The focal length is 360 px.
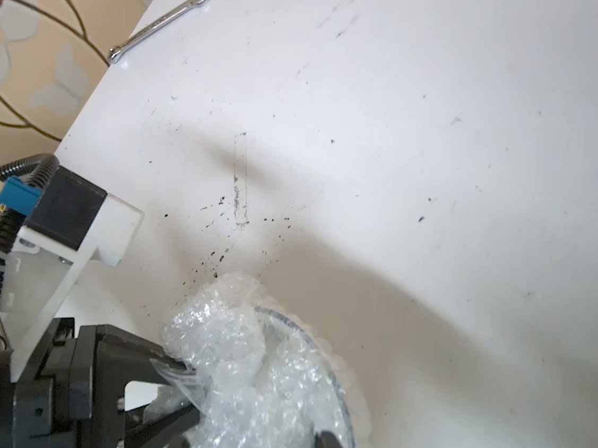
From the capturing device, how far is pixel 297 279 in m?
0.242

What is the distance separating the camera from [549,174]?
8.40 inches

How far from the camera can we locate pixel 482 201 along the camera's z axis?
0.219 meters

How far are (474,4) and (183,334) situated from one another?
10.79 inches

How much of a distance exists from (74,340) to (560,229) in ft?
0.830

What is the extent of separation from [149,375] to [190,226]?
0.475ft

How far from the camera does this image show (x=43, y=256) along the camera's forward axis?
154 mm

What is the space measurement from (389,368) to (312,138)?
161mm

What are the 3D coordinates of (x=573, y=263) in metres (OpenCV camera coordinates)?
(0.129, 0.019, 0.194)

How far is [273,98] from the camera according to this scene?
312mm

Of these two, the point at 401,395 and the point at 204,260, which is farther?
the point at 204,260

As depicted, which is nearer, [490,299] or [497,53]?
[490,299]

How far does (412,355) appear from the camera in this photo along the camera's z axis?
0.201m

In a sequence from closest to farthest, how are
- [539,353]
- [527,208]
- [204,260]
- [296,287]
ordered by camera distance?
[539,353], [527,208], [296,287], [204,260]

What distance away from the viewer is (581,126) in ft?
0.712

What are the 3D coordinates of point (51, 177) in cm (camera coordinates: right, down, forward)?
(-11.9, -2.1, 15.6)

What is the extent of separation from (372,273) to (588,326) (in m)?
0.097

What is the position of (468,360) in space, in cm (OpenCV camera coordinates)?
(8.4, 6.5, 19.2)

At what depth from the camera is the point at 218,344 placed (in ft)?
0.573

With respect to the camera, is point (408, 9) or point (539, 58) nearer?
point (539, 58)

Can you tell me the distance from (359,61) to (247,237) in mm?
150

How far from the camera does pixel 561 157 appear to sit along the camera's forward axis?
0.215m

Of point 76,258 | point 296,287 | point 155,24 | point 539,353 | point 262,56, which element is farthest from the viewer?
point 155,24
